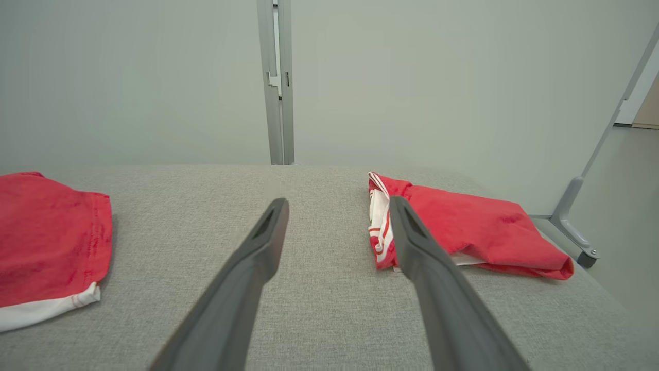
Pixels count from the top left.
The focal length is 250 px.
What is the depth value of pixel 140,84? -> 678 millimetres
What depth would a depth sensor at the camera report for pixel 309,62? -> 675 millimetres
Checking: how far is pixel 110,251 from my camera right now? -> 251 millimetres
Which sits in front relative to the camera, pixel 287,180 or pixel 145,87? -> Pixel 287,180
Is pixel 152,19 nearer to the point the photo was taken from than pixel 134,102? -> Yes
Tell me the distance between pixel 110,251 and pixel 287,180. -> 243 millimetres
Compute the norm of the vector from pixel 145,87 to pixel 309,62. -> 455 millimetres
